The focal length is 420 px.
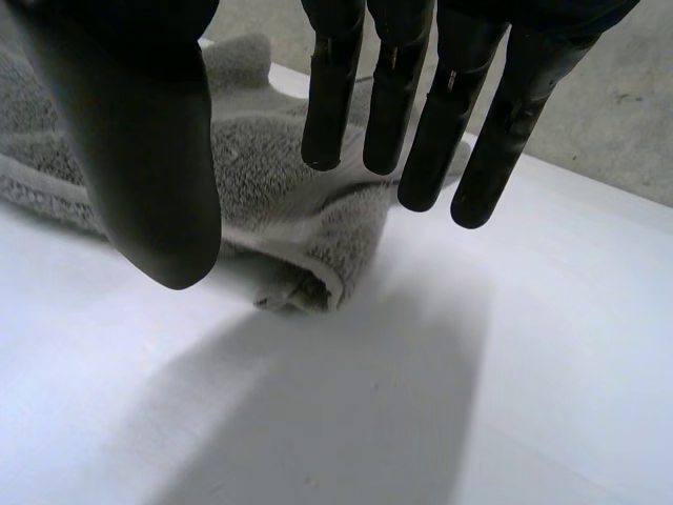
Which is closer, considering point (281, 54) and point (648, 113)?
point (648, 113)

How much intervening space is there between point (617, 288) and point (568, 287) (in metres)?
0.056

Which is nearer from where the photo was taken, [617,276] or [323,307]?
[323,307]

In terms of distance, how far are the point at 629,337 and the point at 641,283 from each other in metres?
0.086

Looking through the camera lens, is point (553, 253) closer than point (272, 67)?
Yes

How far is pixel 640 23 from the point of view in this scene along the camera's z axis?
1.627 ft

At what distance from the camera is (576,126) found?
0.565 m

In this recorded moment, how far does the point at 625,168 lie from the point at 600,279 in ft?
0.868

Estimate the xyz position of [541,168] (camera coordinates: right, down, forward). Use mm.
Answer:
(281, -108, 555)

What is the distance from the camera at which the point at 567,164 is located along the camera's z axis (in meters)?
0.587

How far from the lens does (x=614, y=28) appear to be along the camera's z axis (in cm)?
50.8

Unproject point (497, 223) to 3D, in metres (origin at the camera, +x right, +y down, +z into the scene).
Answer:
(0.165, -0.025, 0.412)

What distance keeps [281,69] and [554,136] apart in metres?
0.436

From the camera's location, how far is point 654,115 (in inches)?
20.61

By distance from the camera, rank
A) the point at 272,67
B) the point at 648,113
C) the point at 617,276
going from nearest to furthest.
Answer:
1. the point at 617,276
2. the point at 648,113
3. the point at 272,67

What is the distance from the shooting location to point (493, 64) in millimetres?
577

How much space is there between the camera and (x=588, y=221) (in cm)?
45.8

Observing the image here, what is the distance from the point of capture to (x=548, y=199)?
47.7 centimetres

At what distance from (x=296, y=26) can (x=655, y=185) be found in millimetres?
582

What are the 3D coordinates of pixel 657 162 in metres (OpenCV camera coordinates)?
(0.429, -0.114, 0.541)

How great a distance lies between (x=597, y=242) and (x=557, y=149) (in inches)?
8.22

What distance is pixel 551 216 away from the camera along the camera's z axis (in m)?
0.447

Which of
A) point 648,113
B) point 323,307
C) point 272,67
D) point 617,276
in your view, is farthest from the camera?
point 272,67
